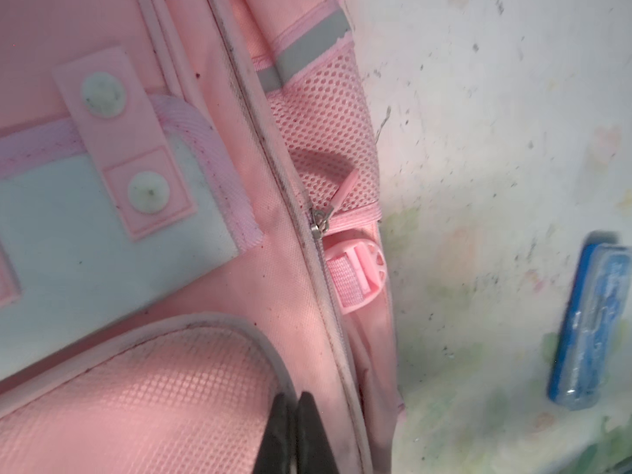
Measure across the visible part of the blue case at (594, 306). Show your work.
Actual span ≈ 15.8 cm
Edges: (569, 409), (611, 244)
Span in the image = √((611 − 569)² + (409 − 244)²) = 170 px
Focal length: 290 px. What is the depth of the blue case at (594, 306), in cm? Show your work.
Depth = focal length × actual span ÷ span in the image = 290 × 15.8 ÷ 170 = 27.0 cm
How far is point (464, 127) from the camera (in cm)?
22.1
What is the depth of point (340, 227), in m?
0.147
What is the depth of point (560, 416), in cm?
31.4
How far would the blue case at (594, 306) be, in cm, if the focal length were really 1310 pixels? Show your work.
Depth = focal length × actual span ÷ span in the image = 1310 × 15.8 ÷ 170 = 121.8 cm
